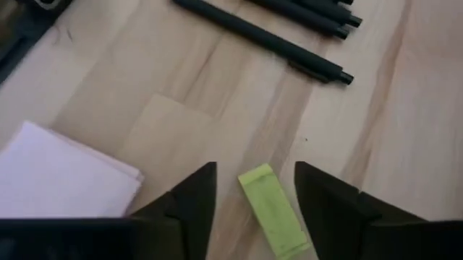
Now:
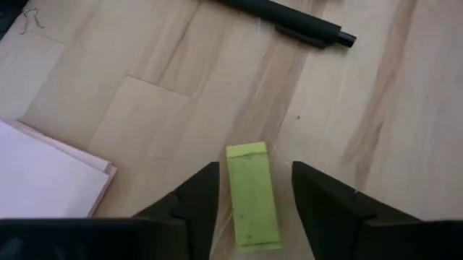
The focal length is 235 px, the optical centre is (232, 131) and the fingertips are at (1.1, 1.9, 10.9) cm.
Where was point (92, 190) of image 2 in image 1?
[123, 194]
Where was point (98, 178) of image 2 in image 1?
[128, 183]
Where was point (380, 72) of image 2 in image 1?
[370, 107]
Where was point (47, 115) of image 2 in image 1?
[77, 124]
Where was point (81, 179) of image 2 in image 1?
[112, 184]
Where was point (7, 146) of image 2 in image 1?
[42, 151]
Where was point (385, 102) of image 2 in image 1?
[374, 132]
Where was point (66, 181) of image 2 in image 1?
[98, 185]
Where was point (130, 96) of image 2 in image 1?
[158, 112]
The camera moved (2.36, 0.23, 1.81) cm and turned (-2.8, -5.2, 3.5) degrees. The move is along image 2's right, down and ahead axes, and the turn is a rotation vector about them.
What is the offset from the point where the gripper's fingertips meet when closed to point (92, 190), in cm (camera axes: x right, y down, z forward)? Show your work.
In image 1: (123, 194)
Lens distortion: small
Corrected for the turn = (123, 194) rotated by (2.8, 5.2, -3.5) degrees = (153, 185)
Shift in x = 153 - 92 = 61 px
Pixels from centre = 153 - 232 = -79 px
Depth = (focal length · move right - pixels from centre · move ahead) / shift = (235 · 2.36 - (-79) · 1.81) / 61 = (554.6 - (-142.99)) / 61 = 697.59 / 61 = 11.4 cm
Right of the camera = (x - centre x) · depth / focal length = (92 - 232) · 11.4 / 235 = -6.8 cm
Down from the camera = (y - centre y) · depth / focal length = (190 - 131) · 11.4 / 235 = 2.9 cm
Offset = (right, down, depth) - fingertips = (-6.8, 2.9, 11.4) - (1.1, 1.9, 10.9) = (-7.9, 1.0, 0.5) cm
Would closing now pinch that exact spot? no
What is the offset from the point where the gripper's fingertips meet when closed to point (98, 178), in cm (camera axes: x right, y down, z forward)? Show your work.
In image 1: (128, 183)
Lens distortion: small
Corrected for the turn = (128, 183) rotated by (2.8, 5.2, -3.5) degrees = (156, 175)
Shift in x = 156 - 98 = 58 px
Pixels from centre = 156 - 232 = -76 px
Depth = (focal length · move right - pixels from centre · move ahead) / shift = (235 · 2.36 - (-76) · 1.81) / 58 = (554.6 - (-137.56)) / 58 = 692.16 / 58 = 11.9 cm
Right of the camera = (x - centre x) · depth / focal length = (98 - 232) · 11.9 / 235 = -6.8 cm
Down from the camera = (y - centre y) · depth / focal length = (178 - 131) · 11.9 / 235 = 2.4 cm
Offset = (right, down, depth) - fingertips = (-6.8, 2.4, 11.9) - (1.1, 1.9, 10.9) = (-7.9, 0.5, 1.0) cm
Would closing now pinch that exact spot? no
